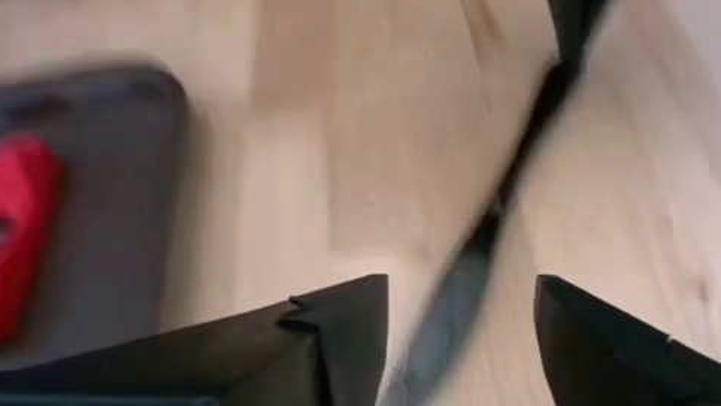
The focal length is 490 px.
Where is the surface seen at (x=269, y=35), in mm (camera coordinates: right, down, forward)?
(-61, -115, 339)

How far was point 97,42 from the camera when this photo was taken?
372 millimetres

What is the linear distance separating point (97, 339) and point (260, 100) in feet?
0.52

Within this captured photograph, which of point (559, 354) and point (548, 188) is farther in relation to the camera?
point (548, 188)

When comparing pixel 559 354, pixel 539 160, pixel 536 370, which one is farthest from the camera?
pixel 539 160

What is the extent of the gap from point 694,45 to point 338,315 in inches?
11.51

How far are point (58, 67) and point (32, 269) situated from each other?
0.562 feet

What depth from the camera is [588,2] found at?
23.1 centimetres

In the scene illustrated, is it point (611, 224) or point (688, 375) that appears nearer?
point (688, 375)

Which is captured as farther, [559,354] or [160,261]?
[160,261]

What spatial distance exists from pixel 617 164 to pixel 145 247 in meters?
0.24

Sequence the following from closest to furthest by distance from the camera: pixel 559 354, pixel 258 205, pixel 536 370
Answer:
1. pixel 559 354
2. pixel 536 370
3. pixel 258 205

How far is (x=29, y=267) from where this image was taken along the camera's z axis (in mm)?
262

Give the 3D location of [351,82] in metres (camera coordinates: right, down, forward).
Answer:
(-0.005, -0.073, 0.299)

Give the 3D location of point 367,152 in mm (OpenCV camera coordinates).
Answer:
(5, -27, 268)

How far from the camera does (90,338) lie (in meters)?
0.24

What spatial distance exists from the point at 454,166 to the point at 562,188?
0.06 meters

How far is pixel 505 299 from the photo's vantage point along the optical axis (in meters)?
0.21

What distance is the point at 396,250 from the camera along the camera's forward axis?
23.2 centimetres

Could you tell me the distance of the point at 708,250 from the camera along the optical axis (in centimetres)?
20.1

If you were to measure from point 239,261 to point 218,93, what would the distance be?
0.12 m

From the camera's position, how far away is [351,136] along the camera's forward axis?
276mm

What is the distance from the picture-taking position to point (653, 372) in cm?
6.0
